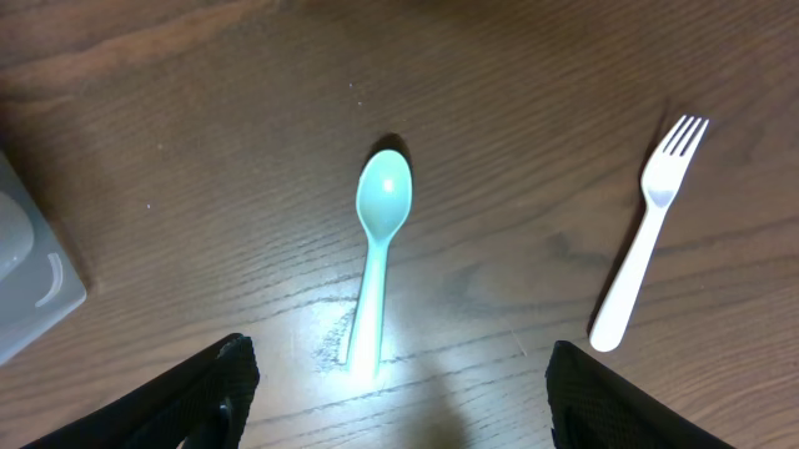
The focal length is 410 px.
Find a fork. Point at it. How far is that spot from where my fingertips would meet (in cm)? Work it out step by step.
Where the fingertips would meet: pixel (394, 371), depth ≈ 9.5 cm
Fork: pixel (667, 166), depth ≈ 24.4 cm
Ahead = object depth - fingertip depth = 24.4 - 9.5 = 14.9 cm
Right of the fingertips ≈ 16.5 cm
Down from the fingertips ≈ -6.9 cm
Total distance = sqrt(ahead^2 + right^2 + down^2) = sqrt(14.9^2 + 16.5^2 + (-6.9)^2) = 23.3 cm
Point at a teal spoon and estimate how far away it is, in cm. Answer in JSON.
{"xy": [383, 195], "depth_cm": 23.9}
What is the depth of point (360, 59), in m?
0.229
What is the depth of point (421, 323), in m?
0.273
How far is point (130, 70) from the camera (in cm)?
22.7
